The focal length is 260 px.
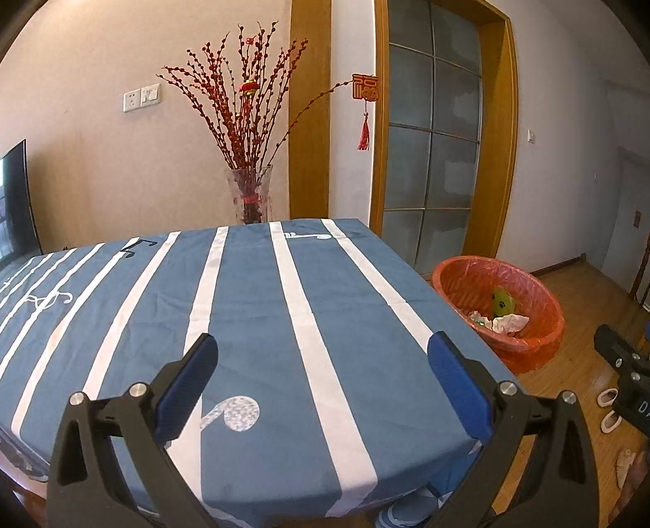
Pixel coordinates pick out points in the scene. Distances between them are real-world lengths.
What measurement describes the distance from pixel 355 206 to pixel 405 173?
54.9cm

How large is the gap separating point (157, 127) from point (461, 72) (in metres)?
1.75

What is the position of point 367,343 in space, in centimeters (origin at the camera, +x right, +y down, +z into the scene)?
(4.7, 8.9, 27.3)

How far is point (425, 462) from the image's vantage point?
147 mm

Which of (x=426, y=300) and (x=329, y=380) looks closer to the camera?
(x=329, y=380)

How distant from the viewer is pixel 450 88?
1.19 m

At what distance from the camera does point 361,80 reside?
43.9 centimetres

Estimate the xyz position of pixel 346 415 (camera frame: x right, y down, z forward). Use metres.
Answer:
(0.018, 0.130, 0.192)

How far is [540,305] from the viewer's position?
0.38 metres

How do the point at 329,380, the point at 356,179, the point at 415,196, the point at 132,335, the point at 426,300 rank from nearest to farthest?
the point at 329,380
the point at 132,335
the point at 426,300
the point at 356,179
the point at 415,196

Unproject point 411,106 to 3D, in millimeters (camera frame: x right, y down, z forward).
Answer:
(502, -912, 1210)

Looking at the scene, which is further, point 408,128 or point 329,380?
point 408,128

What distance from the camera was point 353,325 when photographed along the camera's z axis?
30.0cm

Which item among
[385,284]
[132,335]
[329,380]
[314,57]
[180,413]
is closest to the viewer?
[180,413]

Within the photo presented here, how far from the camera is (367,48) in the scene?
77.0cm

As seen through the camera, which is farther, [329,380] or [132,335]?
[132,335]

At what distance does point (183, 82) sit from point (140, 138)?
275 millimetres

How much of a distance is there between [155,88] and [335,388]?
1116 mm

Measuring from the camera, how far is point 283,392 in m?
0.21

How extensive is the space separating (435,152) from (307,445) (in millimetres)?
1632

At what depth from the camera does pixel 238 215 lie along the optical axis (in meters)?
0.68

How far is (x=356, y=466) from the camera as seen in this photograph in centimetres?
14.8

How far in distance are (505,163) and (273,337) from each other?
5.572 ft
